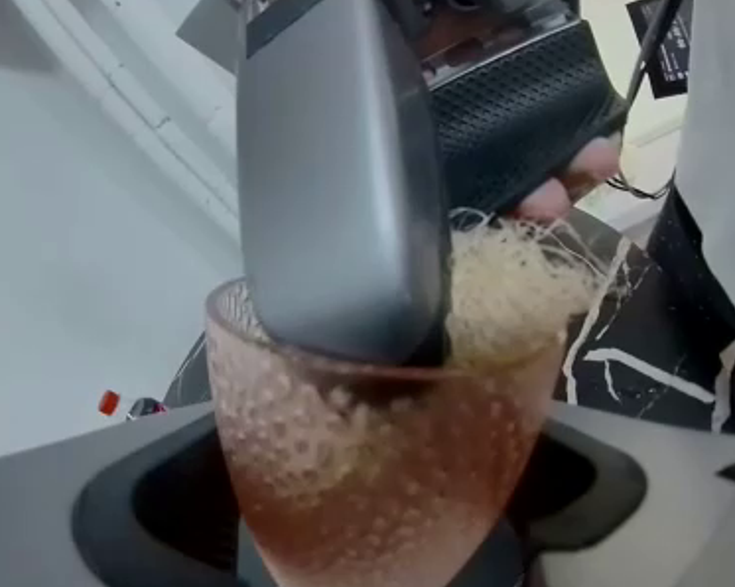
the spot at pixel (184, 463)-the spot at pixel (113, 341) closer to camera: the spot at pixel (184, 463)
the spot at pixel (148, 71) depth (from camera): 416 millimetres
the spot at pixel (156, 274) distance from lens: 757 millimetres
the spot at pixel (180, 87) camera depth: 433 millimetres
the spot at pixel (113, 341) → the spot at pixel (148, 71) length: 637 millimetres
